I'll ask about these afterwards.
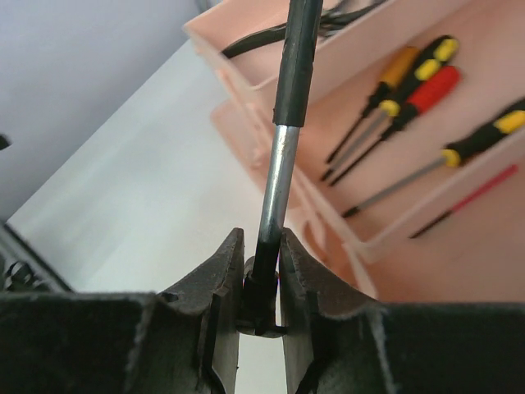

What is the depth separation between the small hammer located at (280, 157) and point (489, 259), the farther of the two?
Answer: approximately 21.7 cm
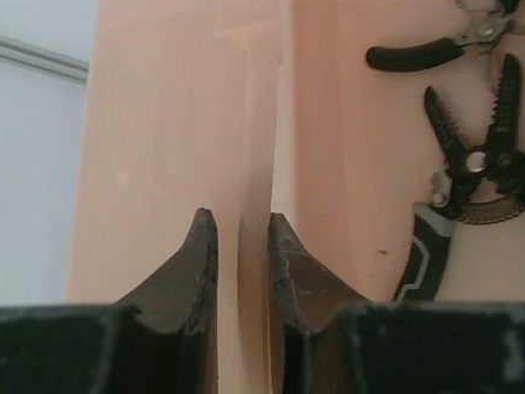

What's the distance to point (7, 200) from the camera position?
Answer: approximately 70.4 cm
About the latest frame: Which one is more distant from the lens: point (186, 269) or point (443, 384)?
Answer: point (186, 269)
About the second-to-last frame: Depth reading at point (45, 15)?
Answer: approximately 61.1 cm
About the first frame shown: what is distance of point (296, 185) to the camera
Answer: approximately 28.0 cm
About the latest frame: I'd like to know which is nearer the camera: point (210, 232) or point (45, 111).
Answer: point (210, 232)
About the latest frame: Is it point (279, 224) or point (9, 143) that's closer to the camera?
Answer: point (279, 224)
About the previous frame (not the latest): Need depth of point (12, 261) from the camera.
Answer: approximately 55.2 cm
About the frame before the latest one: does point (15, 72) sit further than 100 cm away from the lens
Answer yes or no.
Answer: no
